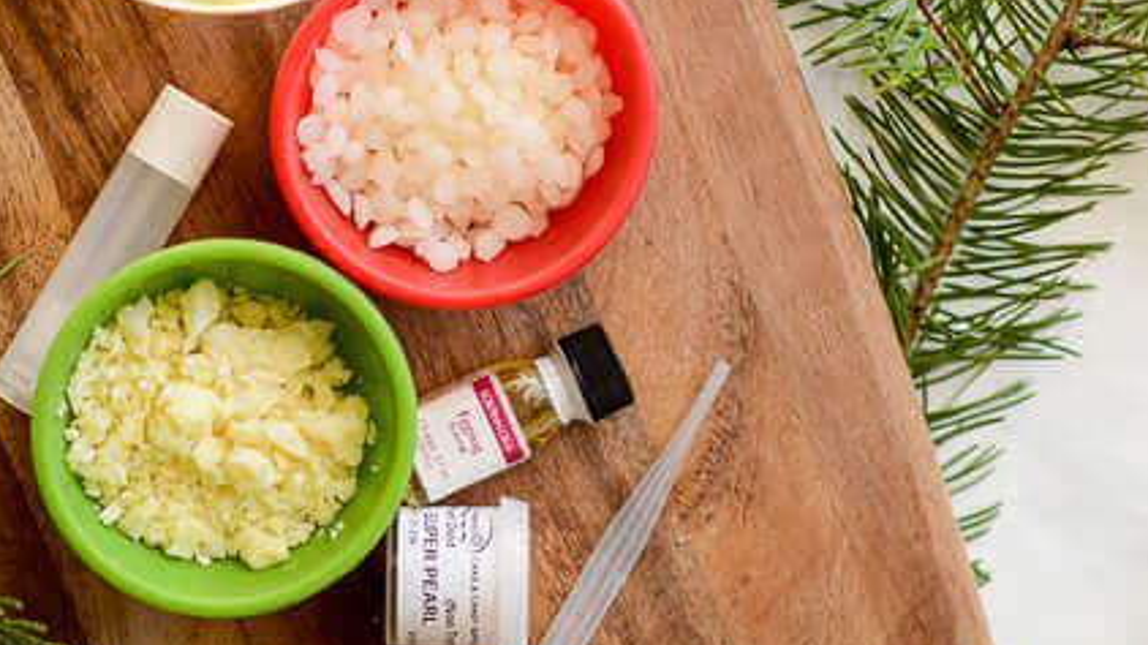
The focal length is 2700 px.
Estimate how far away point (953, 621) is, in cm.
52.7
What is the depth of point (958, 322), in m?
0.549
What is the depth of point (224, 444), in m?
0.501
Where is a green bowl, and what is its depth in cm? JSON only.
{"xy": [229, 572], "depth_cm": 50.5}
